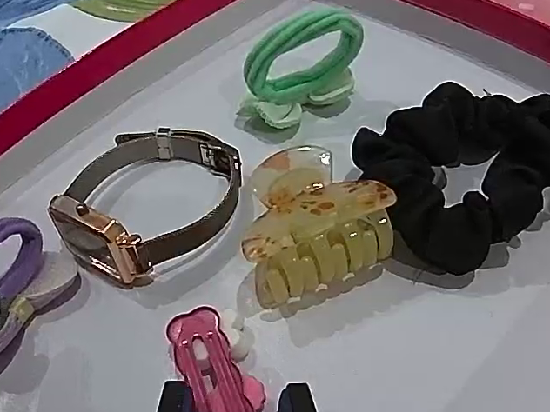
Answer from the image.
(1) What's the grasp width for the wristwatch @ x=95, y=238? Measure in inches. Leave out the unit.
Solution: 2.4
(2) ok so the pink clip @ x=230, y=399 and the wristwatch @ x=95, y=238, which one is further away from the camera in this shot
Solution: wristwatch
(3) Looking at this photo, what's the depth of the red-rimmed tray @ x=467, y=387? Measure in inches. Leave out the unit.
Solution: 4.9
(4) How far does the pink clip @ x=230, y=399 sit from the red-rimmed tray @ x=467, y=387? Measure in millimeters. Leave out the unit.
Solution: 60
